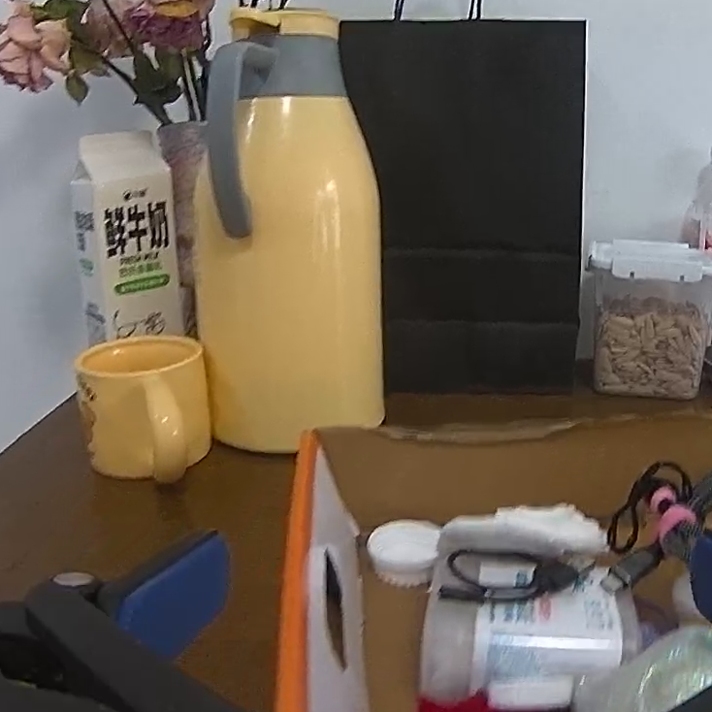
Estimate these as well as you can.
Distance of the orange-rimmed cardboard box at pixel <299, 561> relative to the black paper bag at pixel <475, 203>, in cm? The distance is about 41.8 centimetres.
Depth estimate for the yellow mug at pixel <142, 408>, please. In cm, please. Somewhere near 43.4 centimetres.
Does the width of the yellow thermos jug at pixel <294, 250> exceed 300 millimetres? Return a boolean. false
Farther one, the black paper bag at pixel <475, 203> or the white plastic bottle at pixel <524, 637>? That's the black paper bag.
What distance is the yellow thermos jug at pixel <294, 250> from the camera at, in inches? Around 18.6 inches.
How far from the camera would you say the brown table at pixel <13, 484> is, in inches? It's roughly 17.1 inches from the lens.
